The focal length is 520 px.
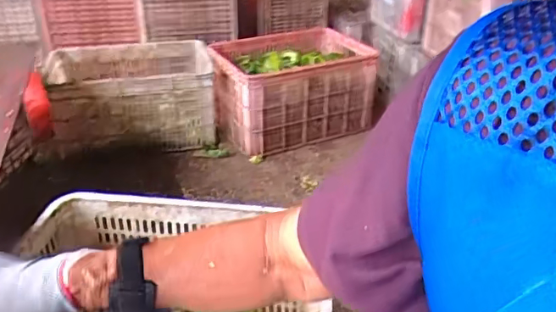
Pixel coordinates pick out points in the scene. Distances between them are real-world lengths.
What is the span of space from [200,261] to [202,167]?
1132mm

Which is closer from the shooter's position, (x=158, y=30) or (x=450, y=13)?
(x=450, y=13)

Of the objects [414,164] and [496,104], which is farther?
[414,164]

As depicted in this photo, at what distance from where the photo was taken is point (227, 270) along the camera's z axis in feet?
1.458

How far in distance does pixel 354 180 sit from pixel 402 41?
1.573m

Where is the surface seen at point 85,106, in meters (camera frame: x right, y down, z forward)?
(-0.560, -0.144, 1.505)

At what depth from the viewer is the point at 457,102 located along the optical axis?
0.778 feet

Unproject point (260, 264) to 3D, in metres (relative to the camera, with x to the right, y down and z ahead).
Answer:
(-0.015, 0.094, 0.446)

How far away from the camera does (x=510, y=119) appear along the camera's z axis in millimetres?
215

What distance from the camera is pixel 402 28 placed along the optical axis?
1822 millimetres

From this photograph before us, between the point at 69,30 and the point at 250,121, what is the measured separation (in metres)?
0.703

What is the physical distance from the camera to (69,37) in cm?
172.2

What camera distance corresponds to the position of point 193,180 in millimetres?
1516

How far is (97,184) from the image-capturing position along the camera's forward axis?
5.316 ft

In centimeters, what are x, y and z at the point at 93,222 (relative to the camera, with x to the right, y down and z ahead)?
(-35.0, 12.6, 98.2)

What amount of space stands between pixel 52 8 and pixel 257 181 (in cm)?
88.8

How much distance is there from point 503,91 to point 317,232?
0.612ft

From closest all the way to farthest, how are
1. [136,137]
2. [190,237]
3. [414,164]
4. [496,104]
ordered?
1. [496,104]
2. [414,164]
3. [190,237]
4. [136,137]

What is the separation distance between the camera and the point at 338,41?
5.699 feet

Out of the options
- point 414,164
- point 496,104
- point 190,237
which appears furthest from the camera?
point 190,237

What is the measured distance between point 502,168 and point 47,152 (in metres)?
1.538

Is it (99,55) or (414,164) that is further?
(99,55)

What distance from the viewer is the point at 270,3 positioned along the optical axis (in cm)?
188.8
